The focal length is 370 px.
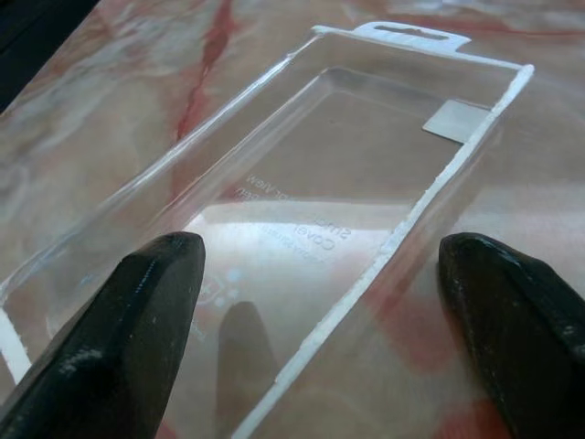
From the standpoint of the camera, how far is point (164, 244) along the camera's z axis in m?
0.084

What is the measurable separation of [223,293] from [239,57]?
0.160 m

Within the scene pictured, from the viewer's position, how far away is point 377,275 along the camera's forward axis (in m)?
0.115

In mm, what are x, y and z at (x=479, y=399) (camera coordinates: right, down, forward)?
(45, 44, 89)

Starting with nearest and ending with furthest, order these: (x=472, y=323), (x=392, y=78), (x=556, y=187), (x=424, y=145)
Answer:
(x=472, y=323)
(x=556, y=187)
(x=424, y=145)
(x=392, y=78)

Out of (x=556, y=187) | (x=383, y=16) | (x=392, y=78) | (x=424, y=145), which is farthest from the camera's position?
(x=383, y=16)

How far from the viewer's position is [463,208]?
0.400 feet

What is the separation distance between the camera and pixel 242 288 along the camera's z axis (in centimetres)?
12.5

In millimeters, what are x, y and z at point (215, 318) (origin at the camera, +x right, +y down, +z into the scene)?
(-26, 33, 121)

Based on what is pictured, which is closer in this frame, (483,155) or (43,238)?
(483,155)

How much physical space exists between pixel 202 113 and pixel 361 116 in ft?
0.285

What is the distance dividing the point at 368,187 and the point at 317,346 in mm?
61

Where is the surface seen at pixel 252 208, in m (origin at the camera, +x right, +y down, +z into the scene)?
(-0.016, -0.004, 0.146)

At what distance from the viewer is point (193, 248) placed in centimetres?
9.6

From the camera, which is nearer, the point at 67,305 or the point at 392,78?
the point at 67,305

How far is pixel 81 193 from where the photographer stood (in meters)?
0.182

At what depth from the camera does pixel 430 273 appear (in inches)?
4.38

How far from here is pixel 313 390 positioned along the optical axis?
0.100 m

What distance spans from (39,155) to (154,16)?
0.165 m

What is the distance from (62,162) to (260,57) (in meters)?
0.127

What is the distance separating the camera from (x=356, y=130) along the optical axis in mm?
158

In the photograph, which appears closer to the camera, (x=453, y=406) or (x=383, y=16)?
(x=453, y=406)

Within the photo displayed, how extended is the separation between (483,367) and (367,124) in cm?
10.6
